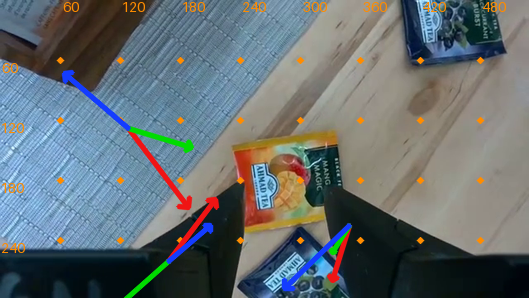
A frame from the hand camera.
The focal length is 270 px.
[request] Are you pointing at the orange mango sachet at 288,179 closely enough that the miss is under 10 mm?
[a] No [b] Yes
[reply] a
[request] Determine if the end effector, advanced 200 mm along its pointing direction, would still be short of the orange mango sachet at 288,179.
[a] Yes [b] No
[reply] b
